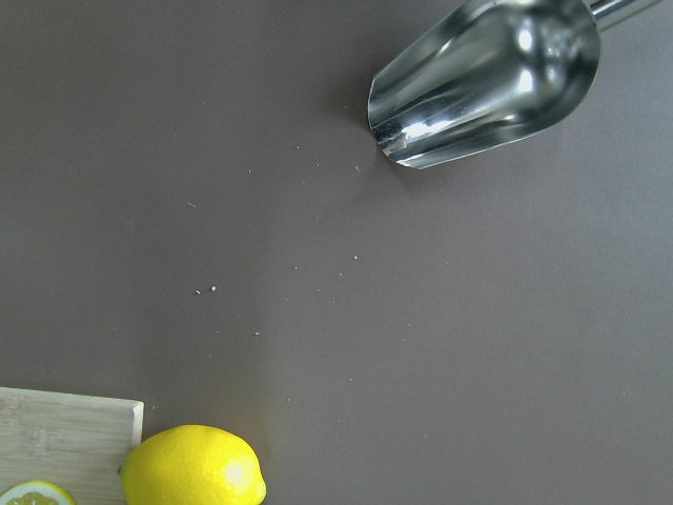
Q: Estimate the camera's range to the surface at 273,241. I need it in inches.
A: About 13.7 inches.
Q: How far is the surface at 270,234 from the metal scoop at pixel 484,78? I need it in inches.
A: About 7.0 inches.
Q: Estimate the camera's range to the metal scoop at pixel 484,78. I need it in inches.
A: About 12.6 inches.
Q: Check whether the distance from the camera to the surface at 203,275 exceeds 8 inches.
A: Yes.
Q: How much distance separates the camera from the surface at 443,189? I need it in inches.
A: About 13.8 inches.
